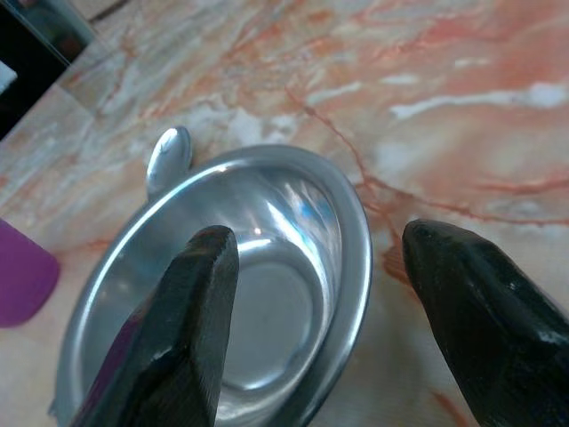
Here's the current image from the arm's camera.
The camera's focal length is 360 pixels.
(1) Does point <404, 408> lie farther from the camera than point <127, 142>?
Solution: no
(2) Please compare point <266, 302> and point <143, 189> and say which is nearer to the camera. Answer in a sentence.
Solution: Point <266, 302> sits closer.
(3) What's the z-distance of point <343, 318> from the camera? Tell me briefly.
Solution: Depth: 8.8 cm.
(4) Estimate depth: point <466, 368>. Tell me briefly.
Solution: Around 7.3 cm.
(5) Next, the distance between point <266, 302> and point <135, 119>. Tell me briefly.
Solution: About 28.5 cm.
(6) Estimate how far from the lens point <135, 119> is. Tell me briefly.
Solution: 35.7 cm or so.
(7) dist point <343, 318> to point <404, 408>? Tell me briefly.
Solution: Around 3.7 cm, point to point.
